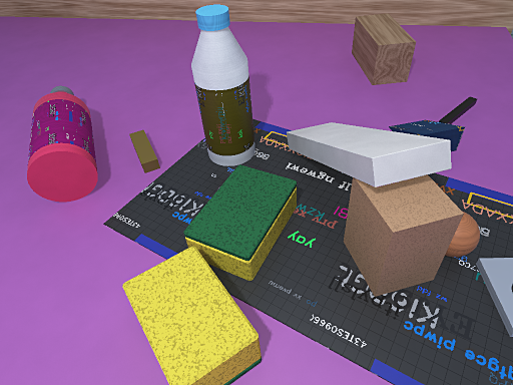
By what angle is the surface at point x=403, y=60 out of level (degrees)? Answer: 90
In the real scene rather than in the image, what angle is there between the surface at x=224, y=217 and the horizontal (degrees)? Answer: 0
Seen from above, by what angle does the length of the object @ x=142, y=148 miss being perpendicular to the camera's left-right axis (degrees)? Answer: 22
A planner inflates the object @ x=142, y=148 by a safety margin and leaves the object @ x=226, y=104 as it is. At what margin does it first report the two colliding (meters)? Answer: 0.058
